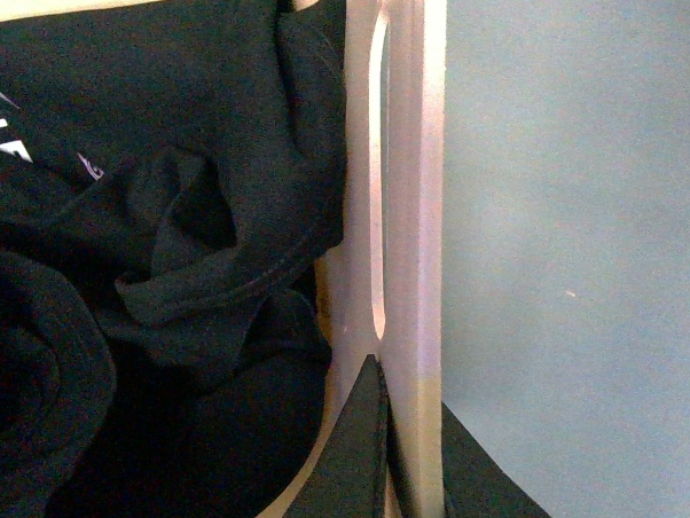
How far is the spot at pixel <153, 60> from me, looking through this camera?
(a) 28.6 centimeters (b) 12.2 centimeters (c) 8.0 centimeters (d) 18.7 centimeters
(d) 18.7 centimeters
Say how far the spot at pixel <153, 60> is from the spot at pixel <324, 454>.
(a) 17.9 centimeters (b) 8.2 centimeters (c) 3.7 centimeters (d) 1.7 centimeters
(a) 17.9 centimeters
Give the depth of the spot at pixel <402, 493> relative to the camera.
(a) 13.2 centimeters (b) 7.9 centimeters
(b) 7.9 centimeters
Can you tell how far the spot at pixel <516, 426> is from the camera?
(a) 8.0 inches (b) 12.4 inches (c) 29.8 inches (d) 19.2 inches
(b) 12.4 inches
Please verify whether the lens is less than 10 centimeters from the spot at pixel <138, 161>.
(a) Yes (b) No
(b) No
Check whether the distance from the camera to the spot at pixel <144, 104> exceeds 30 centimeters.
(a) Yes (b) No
(b) No
